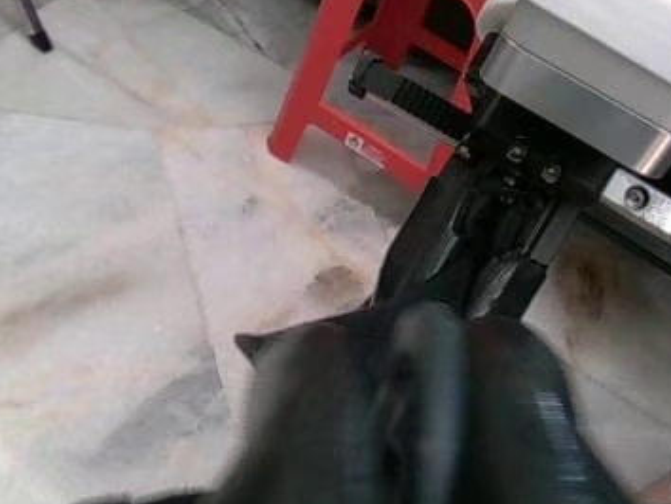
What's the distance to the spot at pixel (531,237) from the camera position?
About 19.8 centimeters.

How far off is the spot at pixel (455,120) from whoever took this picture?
About 23.5 centimeters.

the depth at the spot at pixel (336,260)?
About 119.7 centimeters.

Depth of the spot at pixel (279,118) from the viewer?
About 128.3 centimeters.

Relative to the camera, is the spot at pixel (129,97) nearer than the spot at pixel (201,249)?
No.

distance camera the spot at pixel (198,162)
About 125.3 centimeters.

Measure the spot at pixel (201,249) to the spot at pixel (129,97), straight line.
About 34.1 centimeters.

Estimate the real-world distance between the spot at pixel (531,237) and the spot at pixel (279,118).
About 111.6 centimeters.

